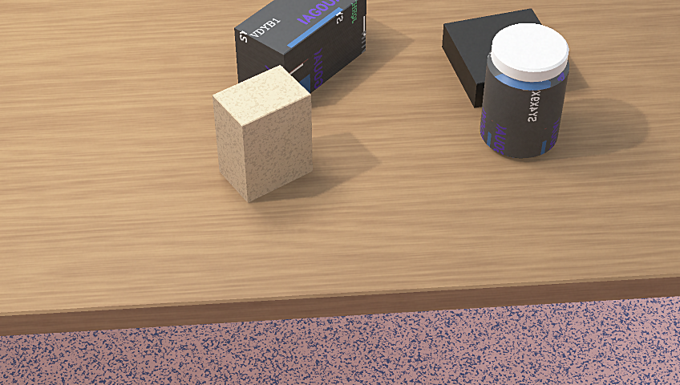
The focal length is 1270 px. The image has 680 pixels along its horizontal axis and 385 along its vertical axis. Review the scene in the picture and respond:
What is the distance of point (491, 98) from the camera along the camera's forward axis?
3.709 ft

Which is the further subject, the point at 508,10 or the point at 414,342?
the point at 414,342

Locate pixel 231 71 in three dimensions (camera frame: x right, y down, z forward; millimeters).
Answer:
(-107, -118, 1250)

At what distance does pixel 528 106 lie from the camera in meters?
1.11

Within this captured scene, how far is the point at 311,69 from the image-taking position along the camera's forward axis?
1207 mm

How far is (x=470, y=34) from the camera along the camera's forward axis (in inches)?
48.88

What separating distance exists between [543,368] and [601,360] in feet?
0.27

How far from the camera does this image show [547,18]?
1310mm

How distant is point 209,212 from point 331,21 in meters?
0.22

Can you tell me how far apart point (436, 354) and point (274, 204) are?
0.71 m

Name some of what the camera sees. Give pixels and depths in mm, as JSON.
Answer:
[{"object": "jar", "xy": [524, 90], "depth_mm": 1100}]

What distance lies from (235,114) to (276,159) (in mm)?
65

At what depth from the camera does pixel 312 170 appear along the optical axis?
3.777ft

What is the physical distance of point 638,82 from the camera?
1.24 meters

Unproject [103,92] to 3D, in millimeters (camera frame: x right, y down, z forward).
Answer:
(-228, -96, 1228)

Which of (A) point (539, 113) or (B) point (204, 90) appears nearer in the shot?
(A) point (539, 113)

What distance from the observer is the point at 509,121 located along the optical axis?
1.13m
